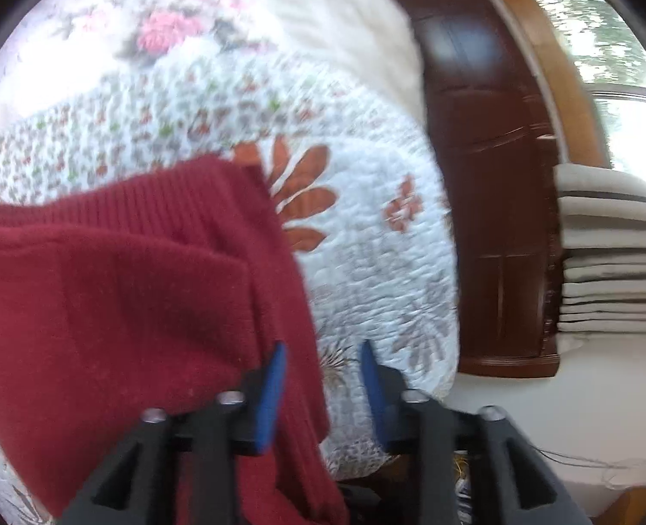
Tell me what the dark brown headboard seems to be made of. It seems to be made of polished wood.
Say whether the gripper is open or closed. The gripper is open, with a gap between its two fingers.
what depth is the floral quilt at (366, 253) at
In centimetres, please. 30.1 centimetres
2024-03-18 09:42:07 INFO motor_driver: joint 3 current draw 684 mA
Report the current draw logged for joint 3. The logged current draw for joint 3 is 684 mA.
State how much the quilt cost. Can't tell from the photo.
